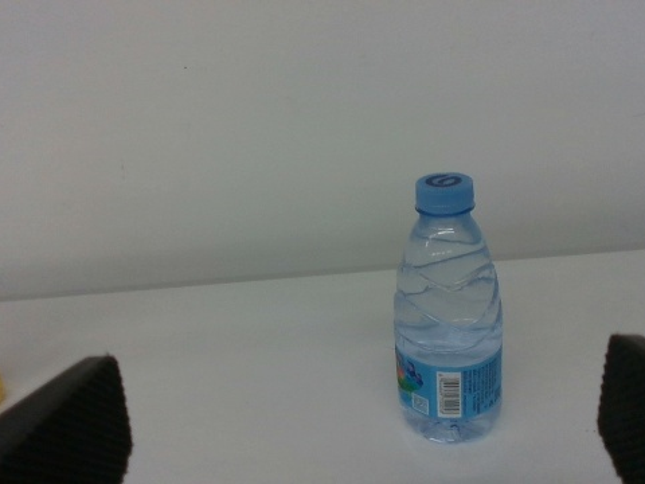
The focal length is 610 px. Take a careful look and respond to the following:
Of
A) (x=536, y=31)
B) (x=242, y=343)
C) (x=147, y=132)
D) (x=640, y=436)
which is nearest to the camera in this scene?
(x=640, y=436)

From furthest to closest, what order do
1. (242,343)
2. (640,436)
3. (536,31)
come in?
(536,31)
(242,343)
(640,436)

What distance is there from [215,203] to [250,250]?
0.209 feet

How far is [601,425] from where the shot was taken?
4.66 inches

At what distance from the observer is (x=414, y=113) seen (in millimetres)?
591

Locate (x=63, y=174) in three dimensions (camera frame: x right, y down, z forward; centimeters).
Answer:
(-26.3, -6.9, 62.5)

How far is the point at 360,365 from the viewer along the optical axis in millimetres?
460

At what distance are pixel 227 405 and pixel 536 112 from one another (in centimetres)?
39.7

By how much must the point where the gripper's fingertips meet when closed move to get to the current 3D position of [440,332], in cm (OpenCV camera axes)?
(5.5, 1.7, 21.4)

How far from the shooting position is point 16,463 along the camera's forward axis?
0.296ft

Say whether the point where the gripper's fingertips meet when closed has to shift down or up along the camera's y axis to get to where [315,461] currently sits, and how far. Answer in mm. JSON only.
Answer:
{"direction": "down", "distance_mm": 103}

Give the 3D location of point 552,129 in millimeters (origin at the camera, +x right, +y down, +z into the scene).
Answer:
(226, -110, 594)

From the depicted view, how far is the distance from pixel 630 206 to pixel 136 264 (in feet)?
1.730

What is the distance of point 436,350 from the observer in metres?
0.336

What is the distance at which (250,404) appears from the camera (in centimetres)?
43.1

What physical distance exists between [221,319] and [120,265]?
0.186 metres

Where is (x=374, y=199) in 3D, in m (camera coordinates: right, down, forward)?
(0.054, -0.044, 0.630)

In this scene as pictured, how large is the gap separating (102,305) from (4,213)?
0.162 m

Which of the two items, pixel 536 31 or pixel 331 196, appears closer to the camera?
pixel 536 31

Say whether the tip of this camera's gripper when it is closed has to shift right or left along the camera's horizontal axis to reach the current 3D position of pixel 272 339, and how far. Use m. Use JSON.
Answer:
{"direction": "left", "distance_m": 0.051}

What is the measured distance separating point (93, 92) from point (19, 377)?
27.1cm

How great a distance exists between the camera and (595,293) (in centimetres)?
51.6

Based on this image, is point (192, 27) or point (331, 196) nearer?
point (192, 27)

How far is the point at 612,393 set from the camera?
0.112 metres

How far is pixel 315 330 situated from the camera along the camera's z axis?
1.674 feet

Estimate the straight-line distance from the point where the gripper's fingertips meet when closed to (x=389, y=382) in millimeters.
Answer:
328
